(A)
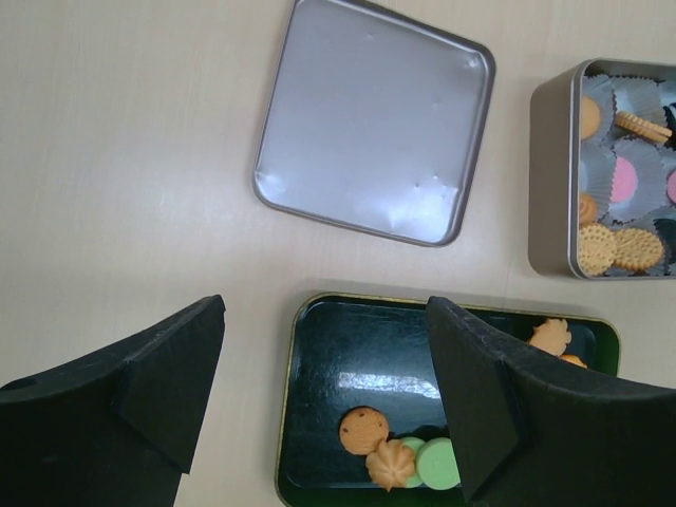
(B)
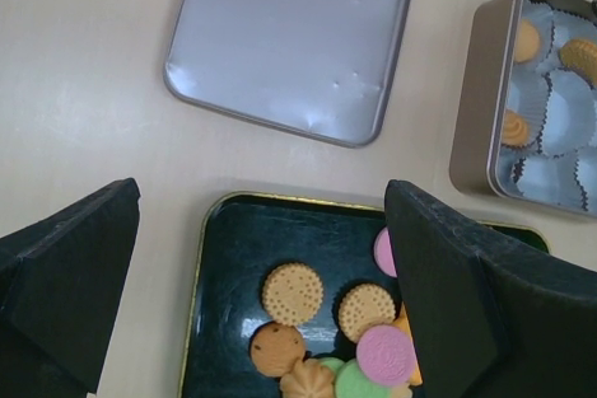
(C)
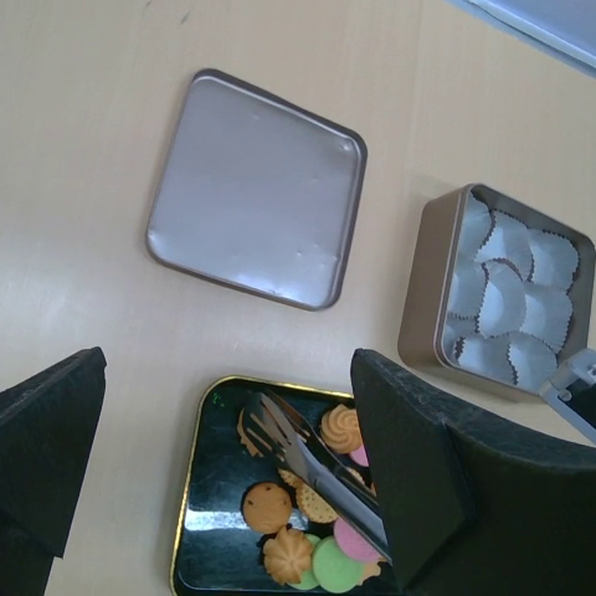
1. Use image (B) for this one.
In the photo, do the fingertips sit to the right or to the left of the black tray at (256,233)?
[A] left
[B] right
B
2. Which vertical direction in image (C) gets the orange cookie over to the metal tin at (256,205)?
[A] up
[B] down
A
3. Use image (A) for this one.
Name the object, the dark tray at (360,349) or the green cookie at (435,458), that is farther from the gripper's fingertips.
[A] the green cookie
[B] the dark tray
A
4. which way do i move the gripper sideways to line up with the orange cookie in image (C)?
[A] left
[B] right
B
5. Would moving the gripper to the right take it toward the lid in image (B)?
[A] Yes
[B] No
A
